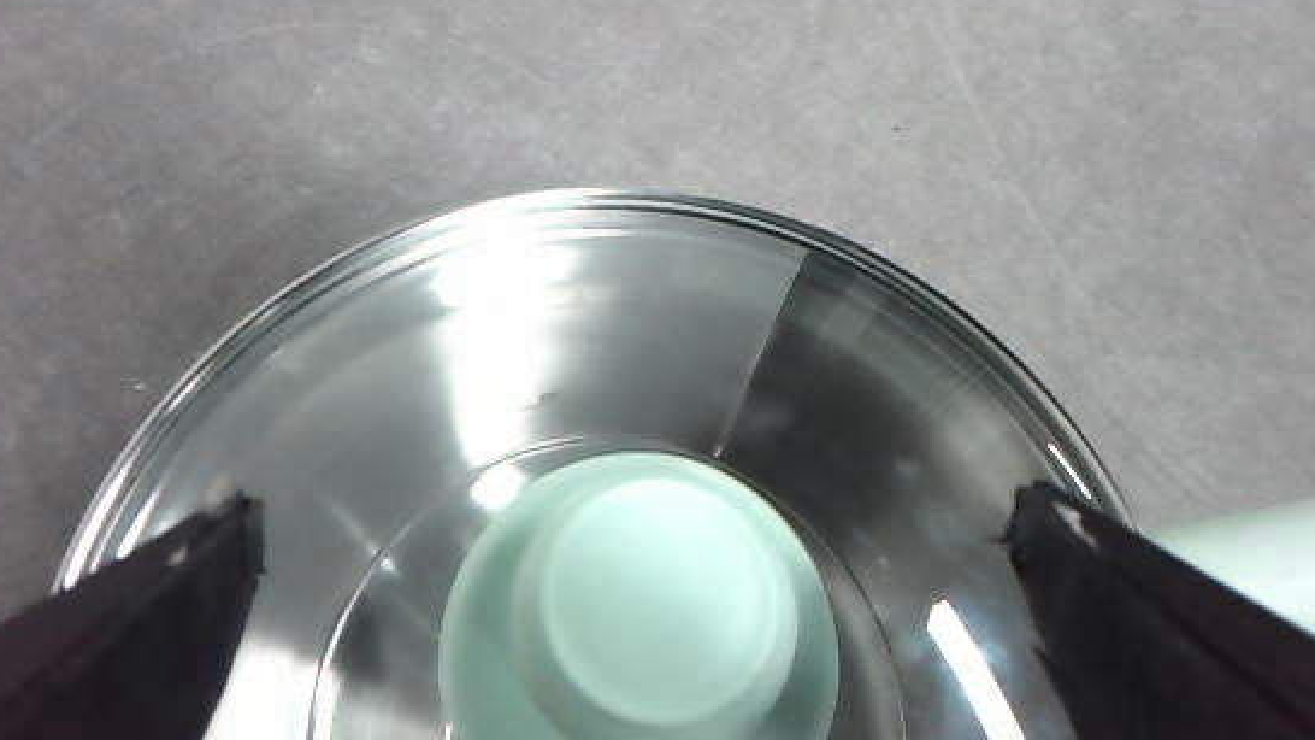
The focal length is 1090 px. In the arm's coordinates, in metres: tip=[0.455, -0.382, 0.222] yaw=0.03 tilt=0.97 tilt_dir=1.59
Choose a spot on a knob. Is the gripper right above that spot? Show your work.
Knob: at (644, 606)
Spot straight below the gripper: (648, 522)
Error right in the image ≈ -0.001 m
Error up in the image ≈ -0.011 m
Image right, in the arm's axes = (cos(yaw), sin(yaw)) = (cos(0.03), sin(0.03)) = (1.000, 0.030)
Image up, in the arm's axes = (-sin(yaw), cos(yaw)) = (-0.030, 1.000)
Move = error right × image right + error up × image up = -0.001 × (1.000, 0.030) + (-0.011) × (-0.030, 1.000) = (-0.001, -0.011) m
Goal = tip + move = (0.455, -0.382) + (-0.001, -0.011) = (0.454, -0.393) m
Distance to move = √((-0.001)² + (-0.011)²) = 0.011 m
Lined up (within 0.02 m)? 0.011 < 0.02, so yes
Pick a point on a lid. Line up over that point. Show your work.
Lid: at (576, 406)
Spot straight below the gripper: (648, 522)
Error right in the image ≈ -0.012 m
Error up in the image ≈ 0.050 m
Image right, in the arm's axes = (cos(yaw), sin(yaw)) = (cos(0.03), sin(0.03)) = (1.000, 0.030)
Image up, in the arm's axes = (-sin(yaw), cos(yaw)) = (-0.030, 1.000)
Move = error right × image right + error up × image up = -0.012 × (1.000, 0.030) + 0.050 × (-0.030, 1.000) = (-0.013, 0.050) m
Goal = tip + move = (0.455, -0.382) + (-0.013, 0.050) = (0.442, -0.332) m
Distance to move = √((-0.013)² + 0.050²) = 0.052 m
Lined up before moving (within 0.02 m)? 0.052 ≥ 0.02, so no
